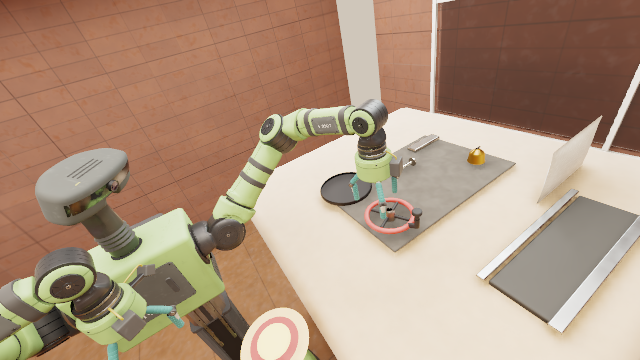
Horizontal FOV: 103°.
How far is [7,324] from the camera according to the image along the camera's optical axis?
13.29 inches

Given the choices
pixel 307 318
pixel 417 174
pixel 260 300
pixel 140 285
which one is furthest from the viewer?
pixel 260 300

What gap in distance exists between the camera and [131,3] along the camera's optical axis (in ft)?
6.526

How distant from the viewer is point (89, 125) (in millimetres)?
2139

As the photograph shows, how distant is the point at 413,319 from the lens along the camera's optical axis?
58.4 cm

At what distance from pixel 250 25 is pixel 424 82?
5.594ft

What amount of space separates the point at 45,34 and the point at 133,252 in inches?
90.10

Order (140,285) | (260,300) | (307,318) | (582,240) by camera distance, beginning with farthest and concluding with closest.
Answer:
(260,300)
(307,318)
(582,240)
(140,285)

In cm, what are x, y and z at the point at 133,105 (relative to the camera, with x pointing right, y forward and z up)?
(-162.3, 223.8, 64.8)

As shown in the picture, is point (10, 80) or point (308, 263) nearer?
point (308, 263)

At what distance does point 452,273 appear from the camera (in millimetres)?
653

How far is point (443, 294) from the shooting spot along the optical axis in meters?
0.615

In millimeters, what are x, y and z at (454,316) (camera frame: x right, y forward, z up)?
(299, 571, -303)

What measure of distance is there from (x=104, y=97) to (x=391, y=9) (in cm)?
246.0

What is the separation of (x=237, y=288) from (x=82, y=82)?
6.709 feet

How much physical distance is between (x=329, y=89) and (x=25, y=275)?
350.1 centimetres

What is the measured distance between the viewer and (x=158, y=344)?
1885 millimetres

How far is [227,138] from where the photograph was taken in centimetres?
276.3

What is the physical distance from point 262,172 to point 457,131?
0.993 meters

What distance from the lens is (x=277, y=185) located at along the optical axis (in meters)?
1.170

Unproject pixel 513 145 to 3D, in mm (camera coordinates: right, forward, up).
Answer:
(782, 1040, 139)

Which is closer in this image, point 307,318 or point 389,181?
point 389,181

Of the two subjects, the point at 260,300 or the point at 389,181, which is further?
the point at 260,300
